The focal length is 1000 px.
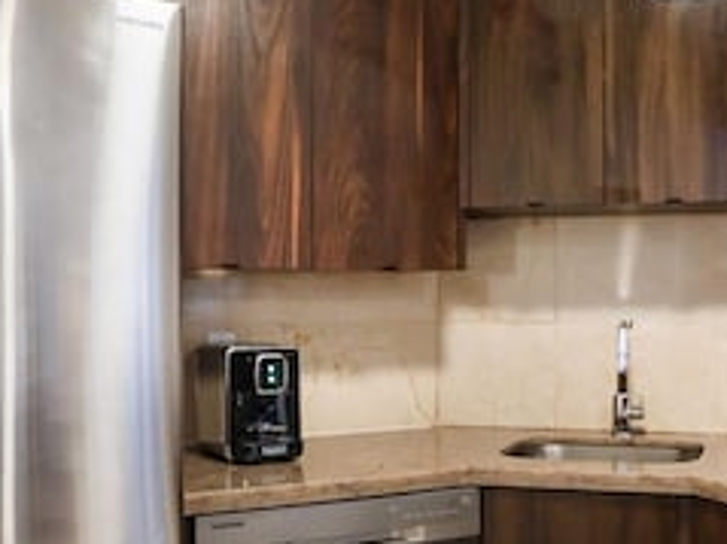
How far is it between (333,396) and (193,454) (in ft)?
1.38

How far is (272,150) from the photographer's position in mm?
2363

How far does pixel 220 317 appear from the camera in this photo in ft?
8.54

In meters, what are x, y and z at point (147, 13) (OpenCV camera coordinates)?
(-0.36, -0.45, 1.82)

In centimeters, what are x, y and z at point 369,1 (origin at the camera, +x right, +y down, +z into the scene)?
(3, -66, 248)

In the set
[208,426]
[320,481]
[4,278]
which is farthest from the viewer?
[208,426]

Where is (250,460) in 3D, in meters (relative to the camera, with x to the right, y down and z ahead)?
(-0.24, 0.42, 2.25)

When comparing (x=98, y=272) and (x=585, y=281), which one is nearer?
(x=98, y=272)

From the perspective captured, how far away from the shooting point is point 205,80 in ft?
7.55

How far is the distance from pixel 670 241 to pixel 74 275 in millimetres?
1585

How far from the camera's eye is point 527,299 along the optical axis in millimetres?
2781

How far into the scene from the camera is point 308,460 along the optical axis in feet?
7.57

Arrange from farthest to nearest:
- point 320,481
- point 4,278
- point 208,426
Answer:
point 208,426
point 320,481
point 4,278

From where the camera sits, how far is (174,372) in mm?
1812

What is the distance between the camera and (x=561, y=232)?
2750mm

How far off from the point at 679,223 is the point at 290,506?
132 cm

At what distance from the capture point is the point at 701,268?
8.50 ft

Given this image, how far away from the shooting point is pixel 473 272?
2.83 metres

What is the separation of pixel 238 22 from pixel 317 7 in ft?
0.66

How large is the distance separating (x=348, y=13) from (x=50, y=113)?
938mm

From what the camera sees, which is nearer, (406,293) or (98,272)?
(98,272)

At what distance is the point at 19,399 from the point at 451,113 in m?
1.31
